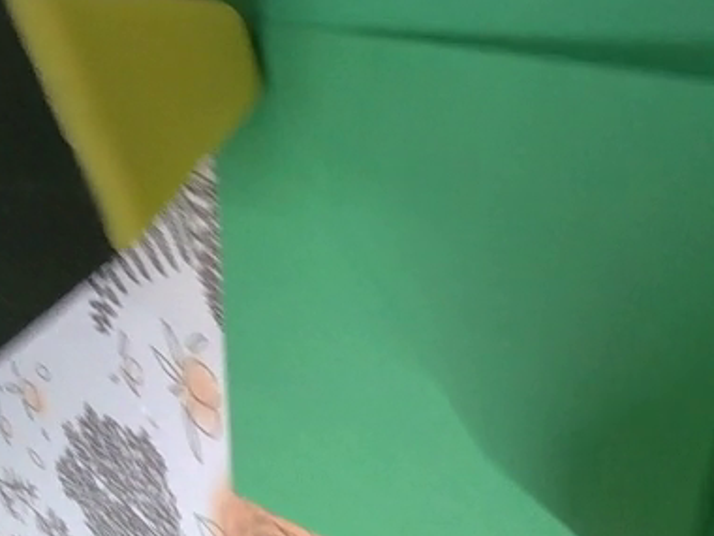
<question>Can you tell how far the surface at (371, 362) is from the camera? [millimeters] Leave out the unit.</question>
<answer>125</answer>
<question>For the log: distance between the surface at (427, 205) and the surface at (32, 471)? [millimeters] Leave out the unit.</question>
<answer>175</answer>
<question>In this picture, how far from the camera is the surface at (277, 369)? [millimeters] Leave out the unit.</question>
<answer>141</answer>
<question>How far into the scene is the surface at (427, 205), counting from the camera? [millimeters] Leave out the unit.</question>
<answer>110</answer>
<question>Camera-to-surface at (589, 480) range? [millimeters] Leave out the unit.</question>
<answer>103</answer>
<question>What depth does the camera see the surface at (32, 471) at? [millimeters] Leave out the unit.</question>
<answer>226</answer>
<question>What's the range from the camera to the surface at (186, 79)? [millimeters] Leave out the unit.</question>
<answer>107</answer>
